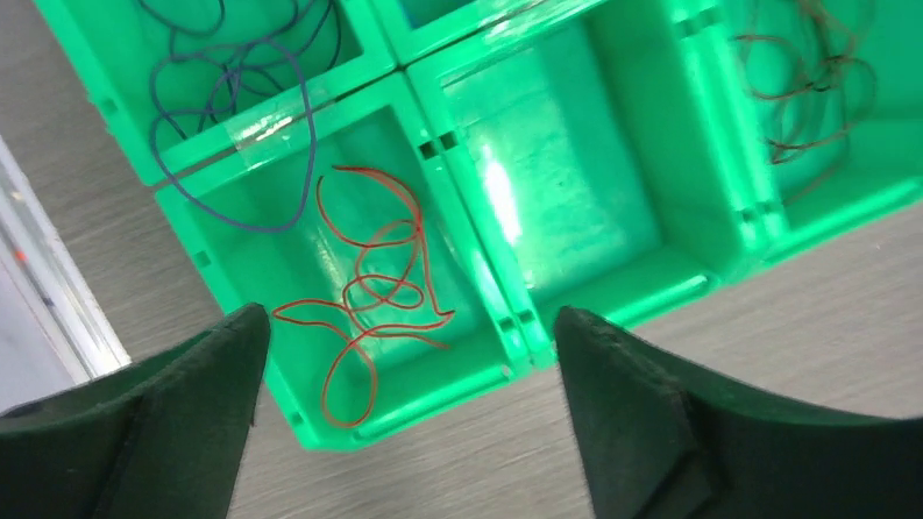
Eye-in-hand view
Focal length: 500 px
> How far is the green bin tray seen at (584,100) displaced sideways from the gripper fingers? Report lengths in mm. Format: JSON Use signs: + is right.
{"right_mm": 93}
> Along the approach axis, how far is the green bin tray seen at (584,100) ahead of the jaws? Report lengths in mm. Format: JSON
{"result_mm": 171}
